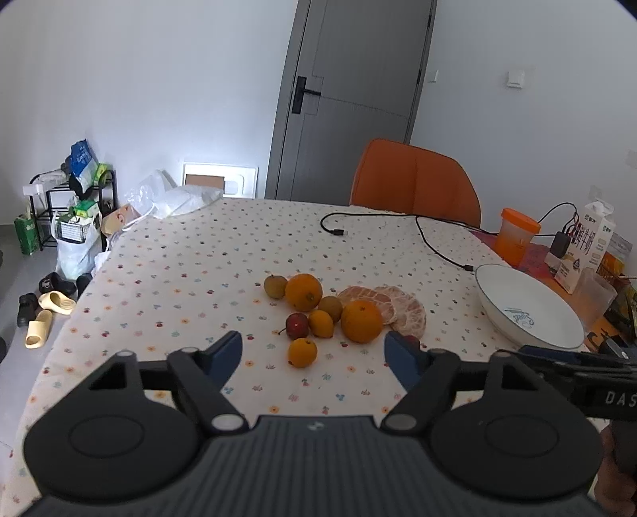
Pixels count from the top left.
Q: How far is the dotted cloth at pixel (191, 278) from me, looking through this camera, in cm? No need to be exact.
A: 33 cm
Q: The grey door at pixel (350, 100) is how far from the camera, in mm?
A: 1607 mm
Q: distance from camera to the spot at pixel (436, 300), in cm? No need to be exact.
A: 38 cm
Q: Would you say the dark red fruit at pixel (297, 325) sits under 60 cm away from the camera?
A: yes
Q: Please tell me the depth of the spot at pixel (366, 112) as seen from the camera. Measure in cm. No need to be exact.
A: 166 cm
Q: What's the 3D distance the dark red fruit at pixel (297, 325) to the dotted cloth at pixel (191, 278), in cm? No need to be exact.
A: 15 cm
